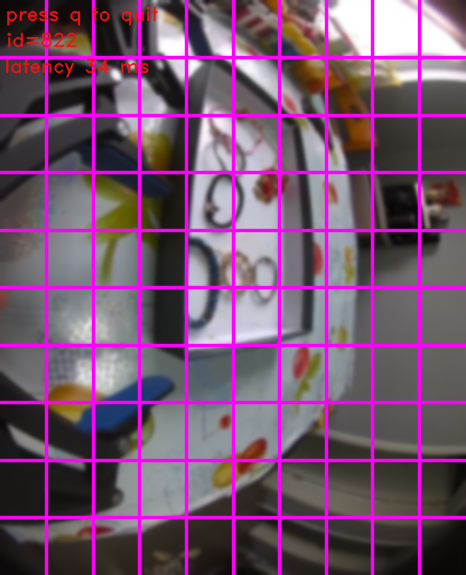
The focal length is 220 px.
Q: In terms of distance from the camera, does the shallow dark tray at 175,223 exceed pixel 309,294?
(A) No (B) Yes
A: A
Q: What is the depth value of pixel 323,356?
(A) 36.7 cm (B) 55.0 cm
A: A
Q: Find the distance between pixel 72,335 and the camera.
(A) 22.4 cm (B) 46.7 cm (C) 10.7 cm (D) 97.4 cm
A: C
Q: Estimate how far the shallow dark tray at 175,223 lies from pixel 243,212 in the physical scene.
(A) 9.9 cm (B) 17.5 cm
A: A
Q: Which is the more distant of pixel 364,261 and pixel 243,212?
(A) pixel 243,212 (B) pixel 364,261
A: B
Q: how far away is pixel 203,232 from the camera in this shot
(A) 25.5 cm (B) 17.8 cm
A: B
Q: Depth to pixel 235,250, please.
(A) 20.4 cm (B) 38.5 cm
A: A
